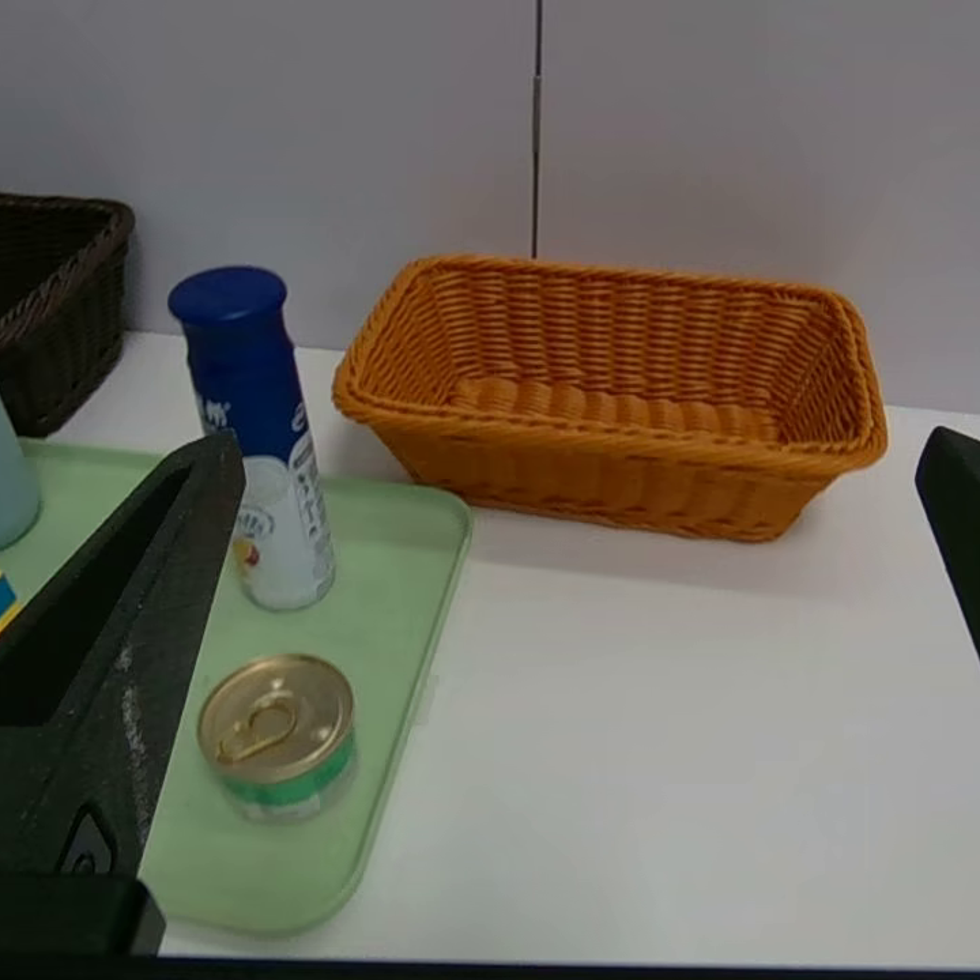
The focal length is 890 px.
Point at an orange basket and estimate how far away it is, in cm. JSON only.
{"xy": [609, 395], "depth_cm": 60.9}
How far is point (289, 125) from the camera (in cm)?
57.5
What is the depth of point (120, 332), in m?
0.656
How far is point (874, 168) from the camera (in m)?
0.522
